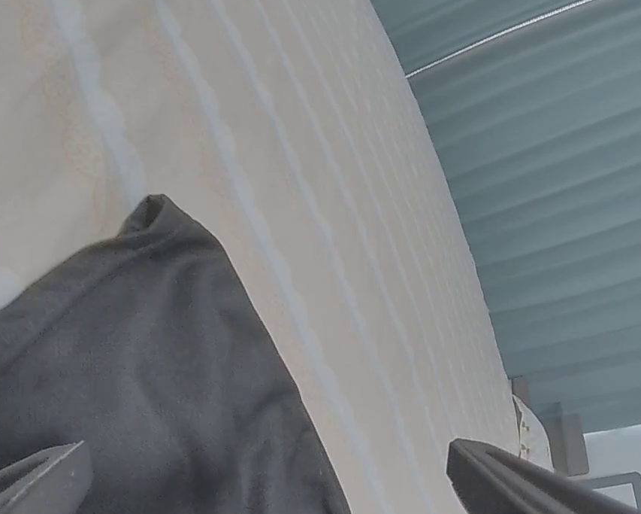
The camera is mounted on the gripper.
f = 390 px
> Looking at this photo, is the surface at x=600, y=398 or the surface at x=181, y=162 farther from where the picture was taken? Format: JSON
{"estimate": "surface at x=600, y=398"}
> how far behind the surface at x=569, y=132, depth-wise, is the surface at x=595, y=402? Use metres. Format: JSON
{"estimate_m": 0.27}
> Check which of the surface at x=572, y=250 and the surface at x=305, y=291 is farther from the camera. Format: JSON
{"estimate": "surface at x=572, y=250"}
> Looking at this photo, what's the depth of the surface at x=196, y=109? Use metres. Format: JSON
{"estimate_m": 0.21}
